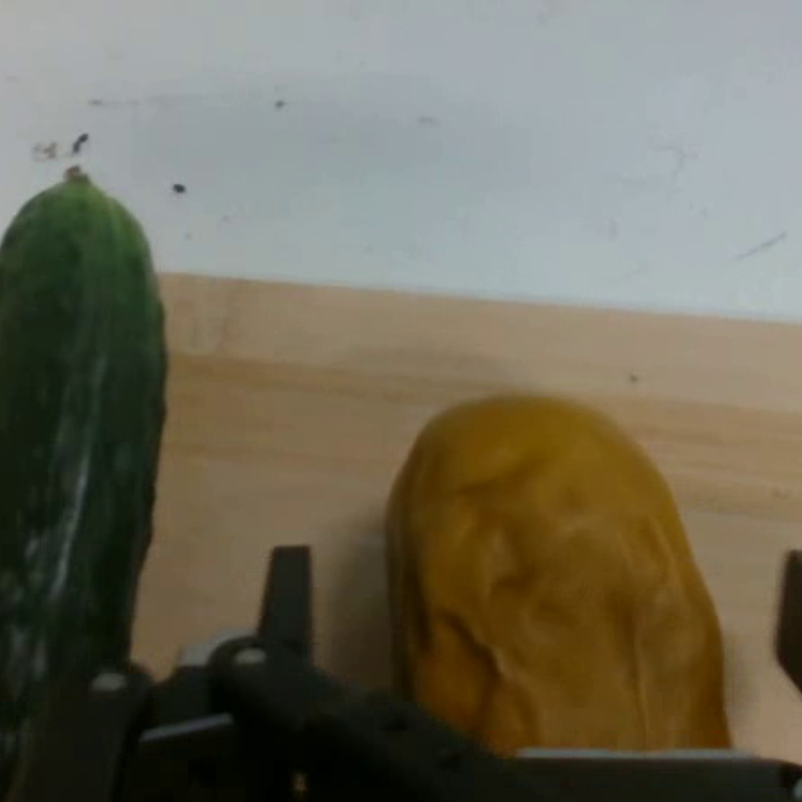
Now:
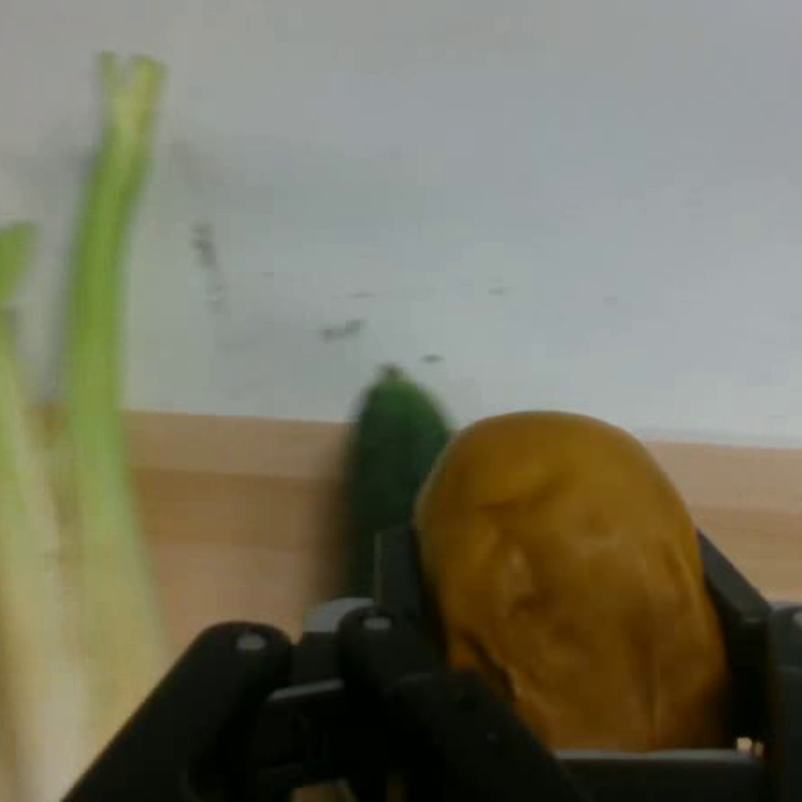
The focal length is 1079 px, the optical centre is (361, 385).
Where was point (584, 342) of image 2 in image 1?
[384, 178]
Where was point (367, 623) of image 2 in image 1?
on the gripper
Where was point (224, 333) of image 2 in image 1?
out of view
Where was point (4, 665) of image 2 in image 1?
out of view
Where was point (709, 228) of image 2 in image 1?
[566, 38]
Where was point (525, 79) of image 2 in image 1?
out of view
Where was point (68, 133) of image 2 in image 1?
out of view
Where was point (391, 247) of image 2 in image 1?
[144, 44]
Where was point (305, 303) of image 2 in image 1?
[18, 109]
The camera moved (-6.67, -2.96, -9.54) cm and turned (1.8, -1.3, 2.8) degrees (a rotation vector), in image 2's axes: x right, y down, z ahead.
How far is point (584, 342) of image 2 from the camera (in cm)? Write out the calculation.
In image 1: (384, 178)
Lens distortion: small
With the camera's turn undone = (384, 178) rotated by (-1.8, 1.3, -2.8) degrees = (399, 211)
Parallax in x = 399 − 584 = -185 px
Pixels from centre = 399 − 361 = 38 px
Depth = (focal length × move right − pixels from centre × move ahead) / parallax = (1079 × (-6.67) − 38 × (-9.54)) / (-185) = (-7196.93 − (-362.52)) / (-185) = -6834.41 / (-185) = 36.9 cm
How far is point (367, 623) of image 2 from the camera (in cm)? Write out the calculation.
In image 1: it moves with the camera, so can't triangulate
Depth by eye ≈ 13.4 cm
